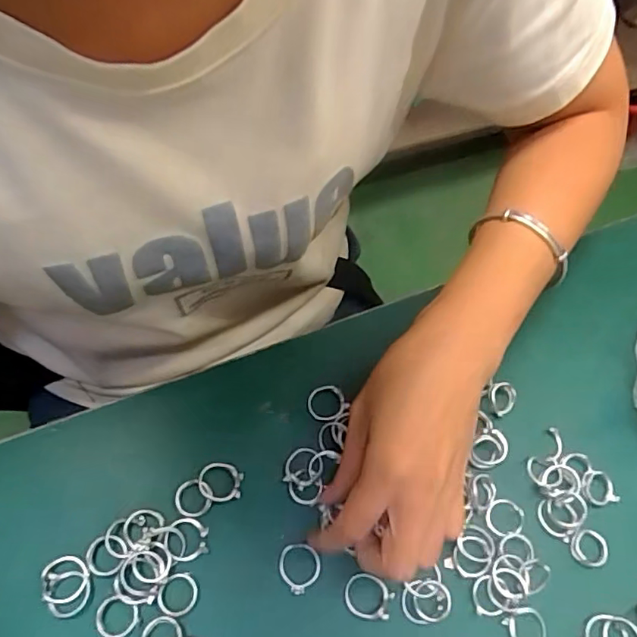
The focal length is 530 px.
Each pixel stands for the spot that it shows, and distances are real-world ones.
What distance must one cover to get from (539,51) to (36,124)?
0.248 meters

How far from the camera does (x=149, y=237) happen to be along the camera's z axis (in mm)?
241

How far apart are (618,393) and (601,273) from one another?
0.362 ft

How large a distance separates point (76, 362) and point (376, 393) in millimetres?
237

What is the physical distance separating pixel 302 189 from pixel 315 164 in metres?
0.014

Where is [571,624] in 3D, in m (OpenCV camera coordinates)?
(0.137, 0.166, 0.289)

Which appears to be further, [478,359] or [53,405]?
[53,405]

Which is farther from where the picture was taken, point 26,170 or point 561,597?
point 561,597

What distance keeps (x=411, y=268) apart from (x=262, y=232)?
1015 mm

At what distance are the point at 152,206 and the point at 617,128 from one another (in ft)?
0.949

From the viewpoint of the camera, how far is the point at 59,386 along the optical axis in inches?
16.88

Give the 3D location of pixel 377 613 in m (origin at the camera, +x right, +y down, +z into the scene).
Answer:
(0.031, 0.155, 0.279)

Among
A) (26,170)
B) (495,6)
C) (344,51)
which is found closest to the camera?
(26,170)

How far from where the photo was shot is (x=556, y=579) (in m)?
0.298

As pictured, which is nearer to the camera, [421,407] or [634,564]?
[421,407]

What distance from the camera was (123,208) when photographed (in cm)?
22.9

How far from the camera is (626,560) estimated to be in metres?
0.306

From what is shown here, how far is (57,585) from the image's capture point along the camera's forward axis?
0.898 ft

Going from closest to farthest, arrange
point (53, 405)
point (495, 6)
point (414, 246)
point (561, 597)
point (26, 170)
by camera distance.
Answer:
point (26, 170), point (495, 6), point (561, 597), point (53, 405), point (414, 246)

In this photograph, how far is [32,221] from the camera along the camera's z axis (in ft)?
0.719

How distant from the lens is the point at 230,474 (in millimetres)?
305

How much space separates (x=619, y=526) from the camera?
314mm

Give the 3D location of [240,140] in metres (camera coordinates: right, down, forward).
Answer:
(-0.034, -0.078, 0.234)
